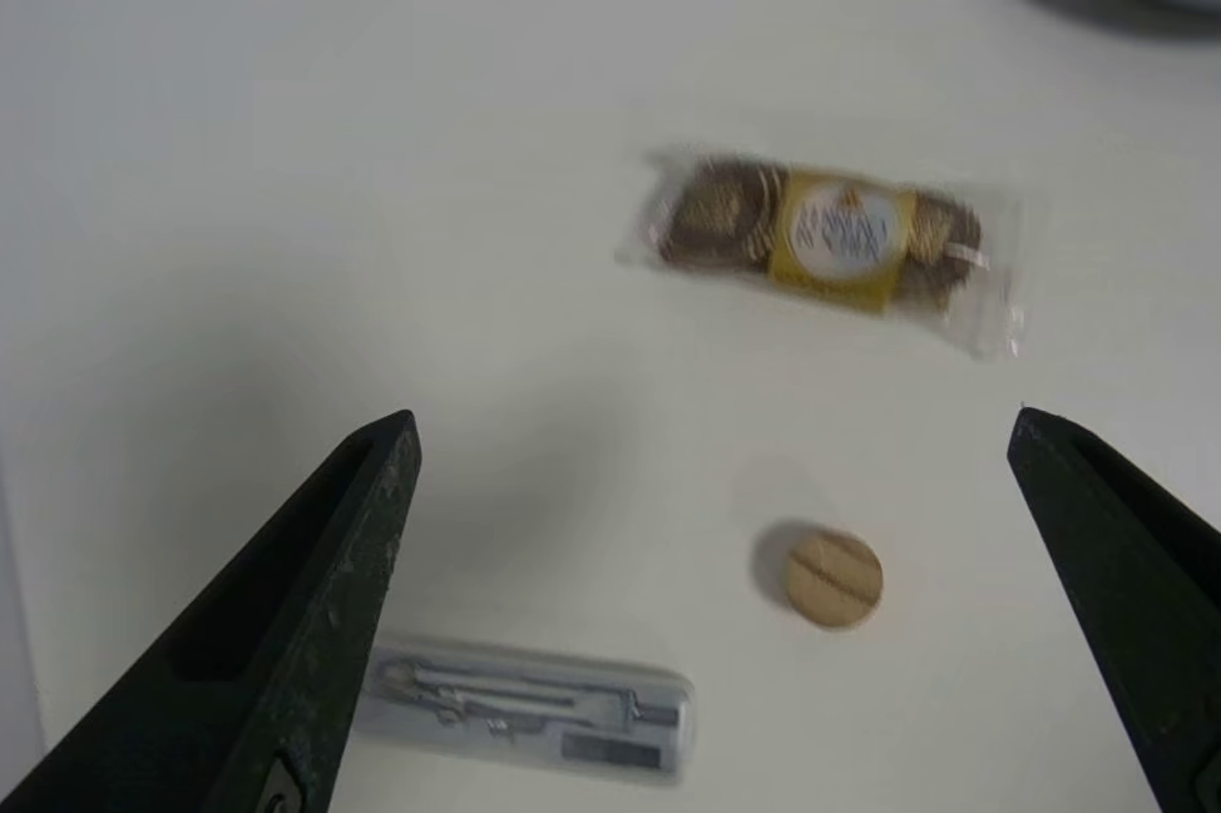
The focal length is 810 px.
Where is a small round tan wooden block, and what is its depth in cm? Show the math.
Position in the image: (835, 571)
Edges: (786, 579), (881, 579)
Span in the image = 881 - 786 = 95 px
Physical span ≈ 3.1 cm
Distance from the camera = focal length × physical span / span in the image = 810 × 3.1 / 95 = 26.4 cm
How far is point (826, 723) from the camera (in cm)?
28.0
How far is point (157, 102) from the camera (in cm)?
34.4
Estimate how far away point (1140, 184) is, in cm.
28.5
